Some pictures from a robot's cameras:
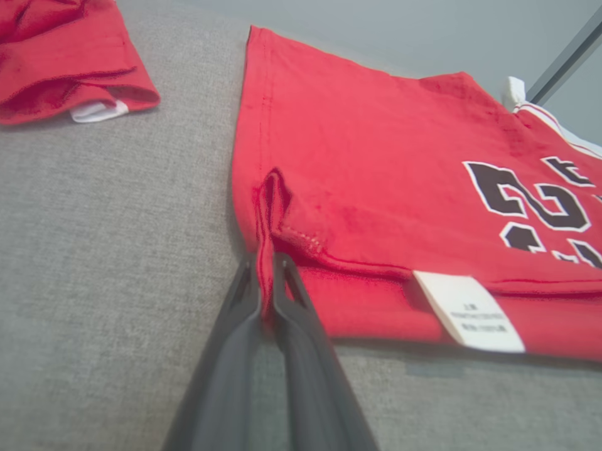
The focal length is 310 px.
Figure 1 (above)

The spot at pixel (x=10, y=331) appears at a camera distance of 79 mm.
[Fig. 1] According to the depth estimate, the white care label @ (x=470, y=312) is 113 mm from the camera.
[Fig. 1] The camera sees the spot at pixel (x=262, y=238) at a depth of 106 mm.
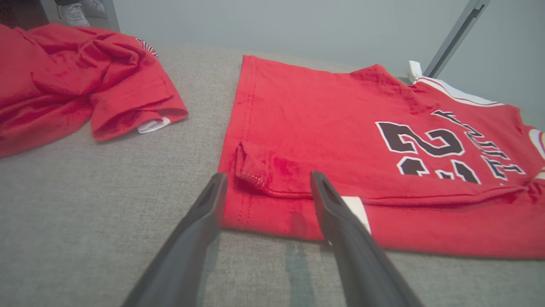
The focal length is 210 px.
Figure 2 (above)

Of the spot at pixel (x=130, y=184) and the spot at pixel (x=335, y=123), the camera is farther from the spot at pixel (x=335, y=123).
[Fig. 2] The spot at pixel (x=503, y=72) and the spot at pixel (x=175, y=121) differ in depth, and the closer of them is the spot at pixel (x=175, y=121).
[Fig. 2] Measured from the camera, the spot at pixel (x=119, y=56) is 172 mm away.
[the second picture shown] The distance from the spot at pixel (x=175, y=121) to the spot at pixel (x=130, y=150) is 40 mm.
